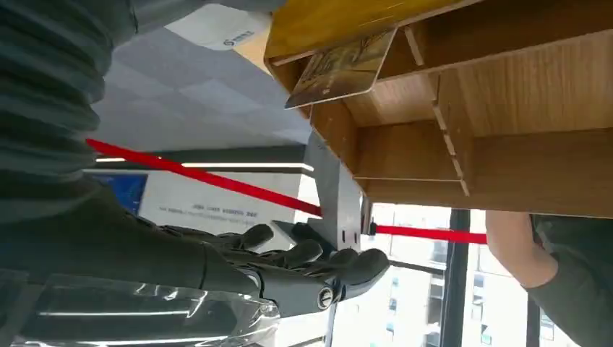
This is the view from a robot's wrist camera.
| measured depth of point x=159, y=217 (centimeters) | 434 |
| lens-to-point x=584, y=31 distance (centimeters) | 13 |
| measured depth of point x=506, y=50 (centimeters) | 15 |
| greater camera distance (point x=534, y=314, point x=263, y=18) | point x=534, y=314 |
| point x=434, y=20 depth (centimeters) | 18 |
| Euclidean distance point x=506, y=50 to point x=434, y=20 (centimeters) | 5 |
